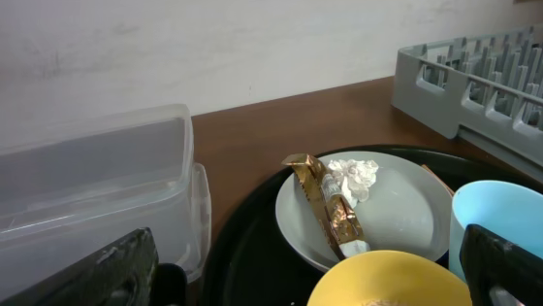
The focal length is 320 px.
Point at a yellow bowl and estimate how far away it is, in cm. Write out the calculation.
Location: (391, 277)
Opposite edges: (322, 278), (458, 278)
Size in the image = 458 - 322 = 136 px
Physical size ~ 9.5 cm
Distance = focal length * physical size / size in the image = 320 * 9.5 / 136 = 22.4 cm
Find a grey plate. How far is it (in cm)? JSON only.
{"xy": [403, 214], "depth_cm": 34.2}
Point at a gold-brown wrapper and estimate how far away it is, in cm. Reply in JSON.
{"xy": [335, 214], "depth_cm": 30.4}
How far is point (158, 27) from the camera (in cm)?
52.2
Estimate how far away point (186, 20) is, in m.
0.534
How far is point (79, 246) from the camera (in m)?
0.228
